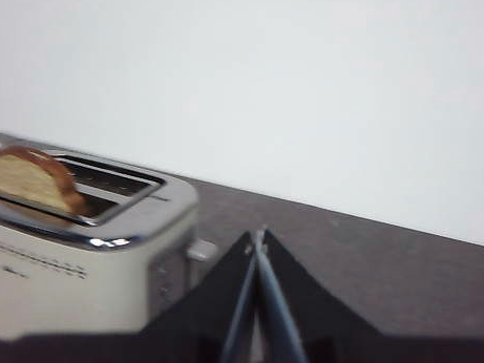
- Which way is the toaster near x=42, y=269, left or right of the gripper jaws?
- left
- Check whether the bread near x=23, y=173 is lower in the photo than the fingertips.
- no
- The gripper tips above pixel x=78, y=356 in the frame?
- yes
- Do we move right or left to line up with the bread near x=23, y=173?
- left
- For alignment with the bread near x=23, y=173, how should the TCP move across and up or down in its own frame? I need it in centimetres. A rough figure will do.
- left: 23 centimetres / down: 11 centimetres
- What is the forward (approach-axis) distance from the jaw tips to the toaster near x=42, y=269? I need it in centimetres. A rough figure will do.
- 27 centimetres
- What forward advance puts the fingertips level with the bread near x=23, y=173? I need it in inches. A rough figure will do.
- 13 inches
